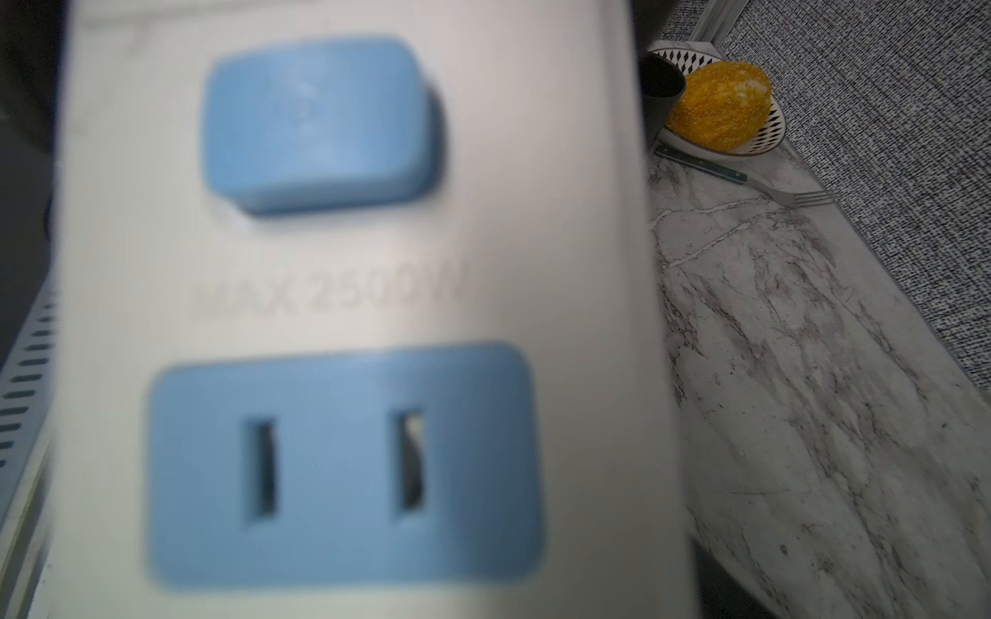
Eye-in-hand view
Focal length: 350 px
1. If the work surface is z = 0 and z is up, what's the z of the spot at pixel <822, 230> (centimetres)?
0.0 cm
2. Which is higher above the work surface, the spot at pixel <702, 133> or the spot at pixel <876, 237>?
the spot at pixel <702, 133>
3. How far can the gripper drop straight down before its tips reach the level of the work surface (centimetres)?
18.4 cm
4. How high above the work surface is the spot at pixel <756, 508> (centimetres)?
0.0 cm
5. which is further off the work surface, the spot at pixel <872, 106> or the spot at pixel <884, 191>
the spot at pixel <872, 106>
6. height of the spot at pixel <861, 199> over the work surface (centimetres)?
2.8 cm
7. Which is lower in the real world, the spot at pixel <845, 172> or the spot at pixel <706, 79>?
the spot at pixel <845, 172>
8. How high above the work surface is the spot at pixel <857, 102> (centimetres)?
7.9 cm
